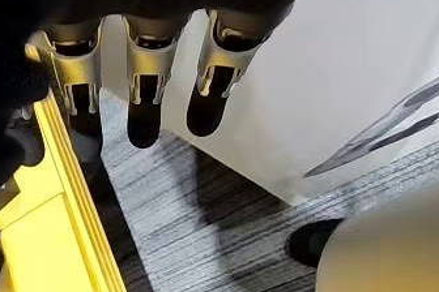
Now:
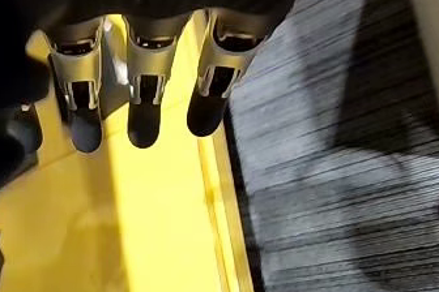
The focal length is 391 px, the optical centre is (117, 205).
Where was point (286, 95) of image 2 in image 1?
[155, 169]
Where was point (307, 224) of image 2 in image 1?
[194, 277]
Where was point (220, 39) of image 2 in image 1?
on the gripper
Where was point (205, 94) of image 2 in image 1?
on the gripper
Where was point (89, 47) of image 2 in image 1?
on the gripper
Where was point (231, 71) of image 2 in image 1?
on the gripper
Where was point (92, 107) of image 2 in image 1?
on the gripper
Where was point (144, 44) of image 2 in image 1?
on the gripper
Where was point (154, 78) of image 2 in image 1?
on the gripper
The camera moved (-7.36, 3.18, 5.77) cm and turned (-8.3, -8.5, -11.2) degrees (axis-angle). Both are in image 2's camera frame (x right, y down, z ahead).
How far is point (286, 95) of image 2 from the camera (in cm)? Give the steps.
Same point in image 1: (155, 169)
Lens distortion: small
Without the rotation = (155, 169) rotated by (8.3, 8.5, 11.2) degrees = (229, 124)
Shift in x = 229 − 286 = -57 px
Pixels from centre = 229 − 117 = 112 px
Depth = (focal length × move right − pixels from centre × move ahead) ÷ shift = (391 × (-7.36) − 112 × 5.77) ÷ (-57) = (-2877.76 − 646.24) ÷ (-57) = -3524 ÷ (-57) = 61.8 cm
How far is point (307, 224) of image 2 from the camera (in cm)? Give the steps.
Same point in image 1: (194, 277)
Lens distortion: small
Without the rotation = (194, 277) rotated by (8.3, 8.5, 11.2) degrees = (244, 241)
Shift in x = 244 − 307 = -63 px
Pixels from centre = 244 − 117 = 127 px
Depth = (focal length × move right − pixels from centre × move ahead) ÷ shift = (391 × (-7.36) − 127 × 5.77) ÷ (-63) = (-2877.76 − 732.79) ÷ (-63) = -3610.55 ÷ (-63) = 57.3 cm
